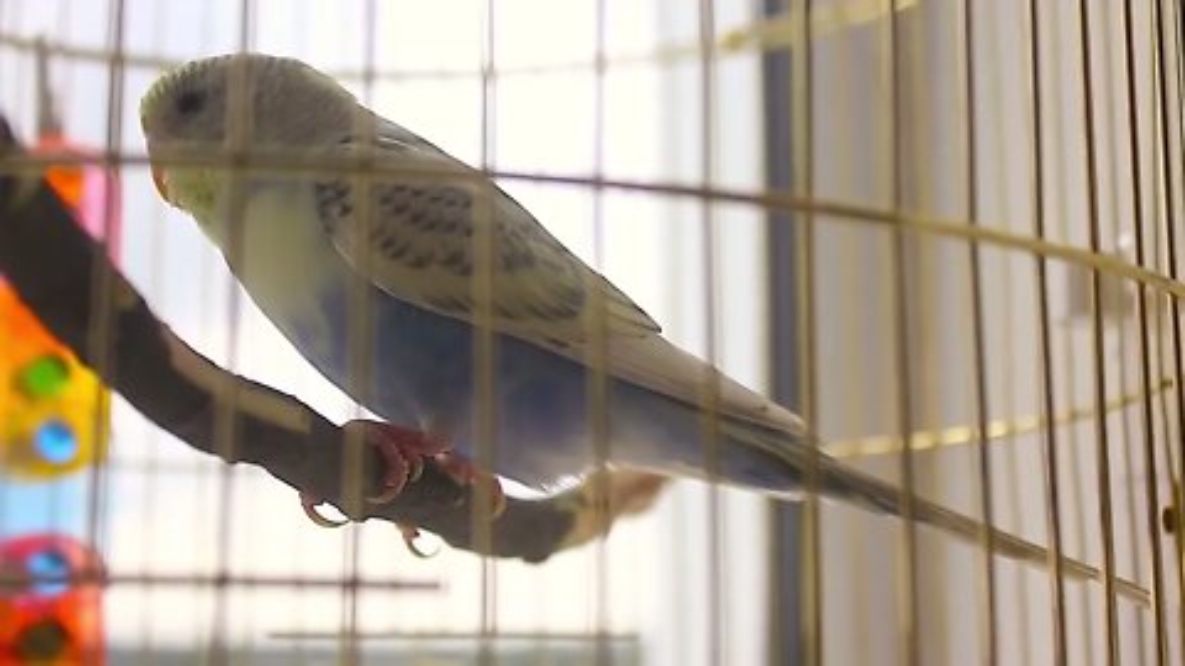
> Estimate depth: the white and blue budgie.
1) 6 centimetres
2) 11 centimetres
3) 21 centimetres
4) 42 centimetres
4)
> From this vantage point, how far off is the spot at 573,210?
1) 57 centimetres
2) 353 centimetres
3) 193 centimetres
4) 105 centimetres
1)
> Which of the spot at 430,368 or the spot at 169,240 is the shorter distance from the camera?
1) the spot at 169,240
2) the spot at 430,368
2)
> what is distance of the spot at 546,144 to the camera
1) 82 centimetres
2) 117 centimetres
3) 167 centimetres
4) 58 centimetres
4)
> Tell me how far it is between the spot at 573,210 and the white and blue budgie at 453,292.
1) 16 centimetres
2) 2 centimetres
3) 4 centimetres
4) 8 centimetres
1)
